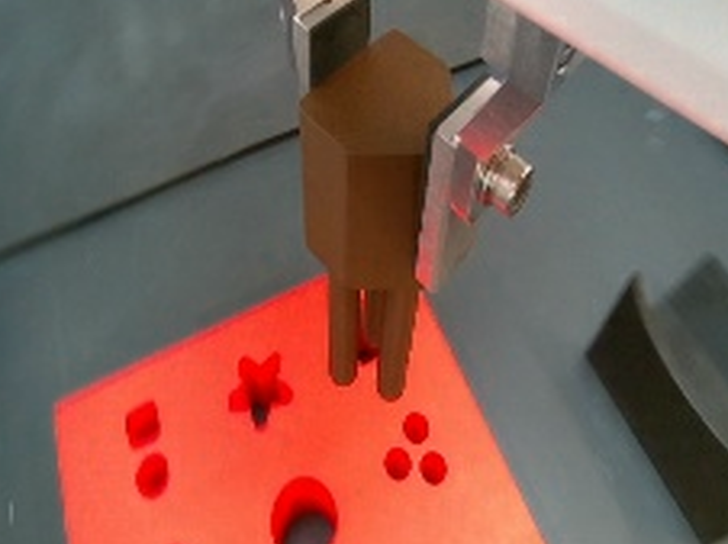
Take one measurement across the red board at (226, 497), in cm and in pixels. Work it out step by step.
True size: about 25.1 cm
Opposite edges: (62, 497), (520, 497)
Size in the image = 520 - 62 = 458 px
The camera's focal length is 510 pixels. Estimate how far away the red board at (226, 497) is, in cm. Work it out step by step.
Distance = focal length * true size / size in the image = 510 * 25.1 / 458 = 27.9 cm
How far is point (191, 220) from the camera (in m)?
0.421
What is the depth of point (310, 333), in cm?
31.9
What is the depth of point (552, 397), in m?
0.357
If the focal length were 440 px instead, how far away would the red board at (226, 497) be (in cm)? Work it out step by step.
Distance = focal length * true size / size in the image = 440 * 25.1 / 458 = 24.1 cm
